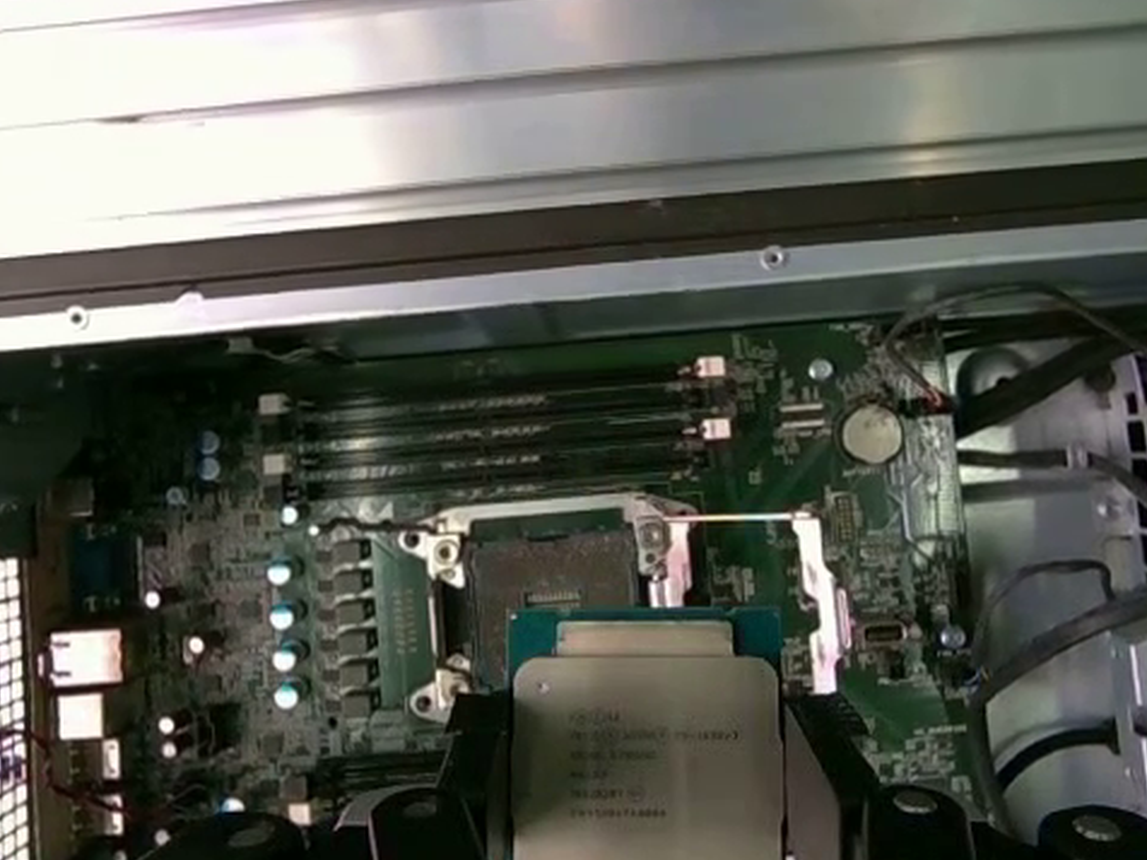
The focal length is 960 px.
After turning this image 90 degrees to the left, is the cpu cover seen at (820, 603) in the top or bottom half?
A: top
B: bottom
A: top
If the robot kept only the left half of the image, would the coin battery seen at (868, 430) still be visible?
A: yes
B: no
B: no
